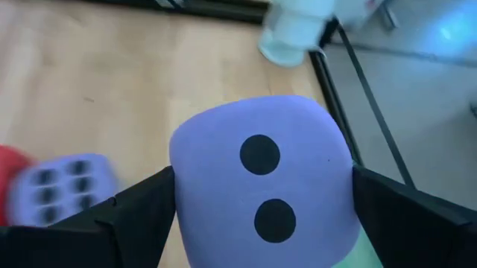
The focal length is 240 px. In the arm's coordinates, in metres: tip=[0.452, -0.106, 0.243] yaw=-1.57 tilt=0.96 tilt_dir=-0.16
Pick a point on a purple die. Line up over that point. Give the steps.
Purple die: at (261, 187)
Where the gripper would land: (263, 177)
Offset right in the image ≈ -0.004 m
Offset up in the image ≈ -0.009 m
Image right, in the arm's axes = (cos(yaw), sin(yaw)) = (cos(-1.57), sin(-1.57)) = (0.001, -1.000)
Image up, in the arm's axes = (-sin(yaw), cos(yaw)) = (1.000, 0.001)
Move = offset right × image right + offset up × image up = -0.004 × (0.001, -1.000) + (-0.009) × (1.000, 0.001) = (-0.009, 0.004) m
Goal = tip + move = (0.452, -0.106) + (-0.009, 0.004) = (0.443, -0.102) m
Distance to move = √((-0.009)² + 0.004²) = 0.010 m
Lined up before the move (within 0.02 m)? 0.010 < 0.02, so yes
